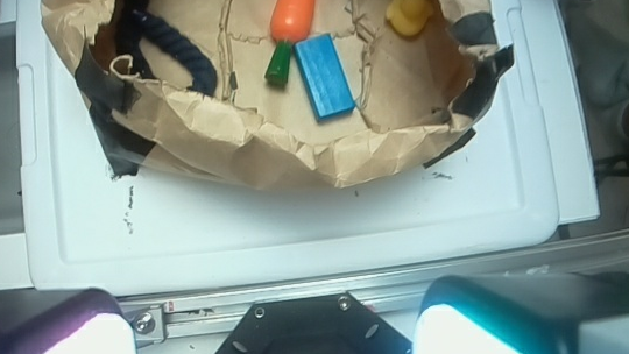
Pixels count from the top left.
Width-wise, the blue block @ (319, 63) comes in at 3.0 cm.
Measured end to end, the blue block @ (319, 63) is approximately 6.0 cm.
